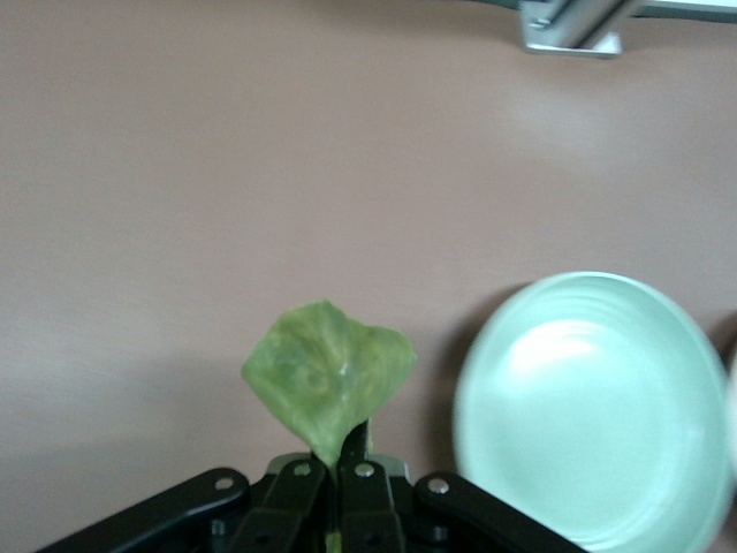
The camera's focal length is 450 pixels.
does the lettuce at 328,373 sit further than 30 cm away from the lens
no
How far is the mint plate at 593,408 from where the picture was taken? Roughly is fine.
roughly 30 cm
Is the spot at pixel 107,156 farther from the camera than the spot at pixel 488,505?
yes
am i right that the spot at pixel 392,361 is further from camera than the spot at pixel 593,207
no
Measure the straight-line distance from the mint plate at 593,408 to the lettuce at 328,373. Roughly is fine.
roughly 24 cm
